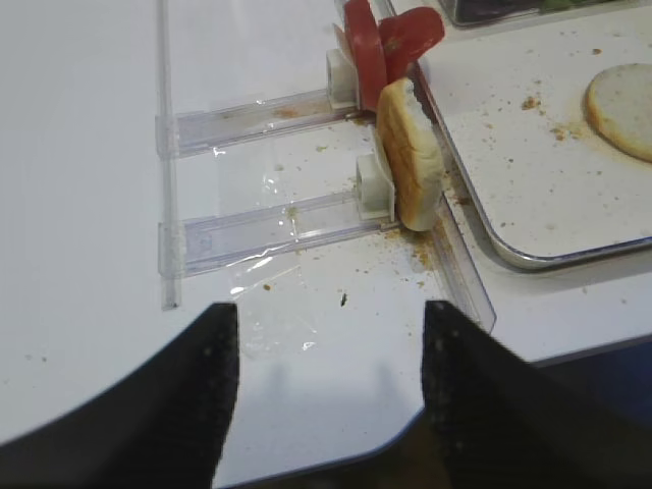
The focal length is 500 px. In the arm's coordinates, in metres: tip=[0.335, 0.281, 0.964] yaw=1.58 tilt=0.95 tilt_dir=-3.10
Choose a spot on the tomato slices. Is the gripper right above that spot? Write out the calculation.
Tomato slices: pixel (381, 51)
Spot straight below the gripper: (343, 448)
Error right in the picture ≈ 0.032 m
Error up in the picture ≈ 0.224 m
Picture right, in the arm's axes = (cos(yaw), sin(yaw)) = (cos(1.58), sin(1.58)) = (-0.009, 1.000)
Picture up, in the arm's axes = (-sin(yaw), cos(yaw)) = (-1.000, -0.009)
Move = error right · picture right + error up · picture up = 0.032 · (-0.009, 1.000) + 0.224 · (-1.000, -0.009) = (-0.224, 0.030) m
Goal = tip + move = (0.335, 0.281) + (-0.224, 0.030) = (0.111, 0.311) m
Distance to move = √((-0.224)² + 0.030²) = 0.226 m
Lined up (within 0.02 m)? 0.226 ≥ 0.02, so no
